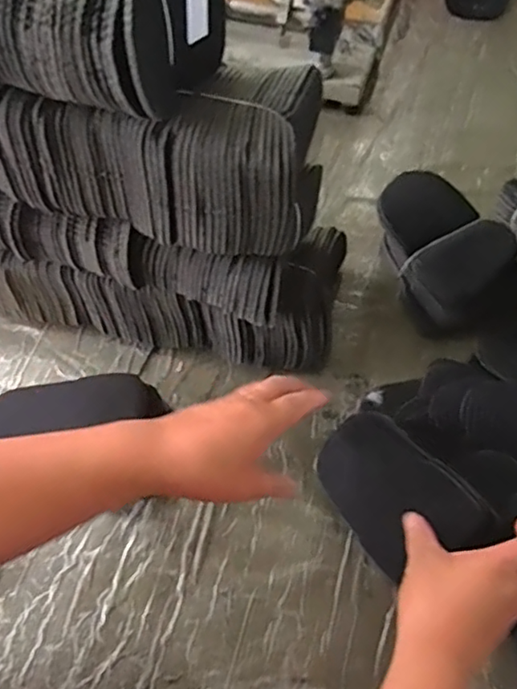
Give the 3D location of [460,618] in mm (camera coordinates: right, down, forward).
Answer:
(134, 183, 388)

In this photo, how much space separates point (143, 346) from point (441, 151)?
1.395ft

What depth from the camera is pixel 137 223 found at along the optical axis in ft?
1.437

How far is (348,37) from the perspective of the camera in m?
0.728

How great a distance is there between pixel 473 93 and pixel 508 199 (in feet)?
0.723

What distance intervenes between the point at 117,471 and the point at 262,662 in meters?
0.237

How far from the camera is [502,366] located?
1.871 feet

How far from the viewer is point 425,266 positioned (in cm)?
58.2

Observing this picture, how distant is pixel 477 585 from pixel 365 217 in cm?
41.7

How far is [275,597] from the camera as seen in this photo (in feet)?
1.656

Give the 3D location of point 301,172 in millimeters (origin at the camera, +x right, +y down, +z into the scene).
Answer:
(36, -144, 491)

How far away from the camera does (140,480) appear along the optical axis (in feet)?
1.228

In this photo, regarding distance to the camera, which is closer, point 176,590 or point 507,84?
point 176,590

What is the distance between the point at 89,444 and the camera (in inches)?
14.75

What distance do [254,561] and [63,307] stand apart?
307mm

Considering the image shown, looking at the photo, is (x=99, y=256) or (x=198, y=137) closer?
(x=198, y=137)

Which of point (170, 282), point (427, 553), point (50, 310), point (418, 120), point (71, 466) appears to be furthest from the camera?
point (418, 120)

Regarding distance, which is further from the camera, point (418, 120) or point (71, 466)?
point (418, 120)

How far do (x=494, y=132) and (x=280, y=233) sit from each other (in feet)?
1.435

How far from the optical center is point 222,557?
0.522 m

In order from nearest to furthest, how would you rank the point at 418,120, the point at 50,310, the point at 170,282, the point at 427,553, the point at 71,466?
the point at 71,466 → the point at 427,553 → the point at 170,282 → the point at 50,310 → the point at 418,120

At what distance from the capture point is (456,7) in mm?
808

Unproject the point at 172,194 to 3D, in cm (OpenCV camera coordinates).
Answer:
(-6.0, -10.3, 39.8)
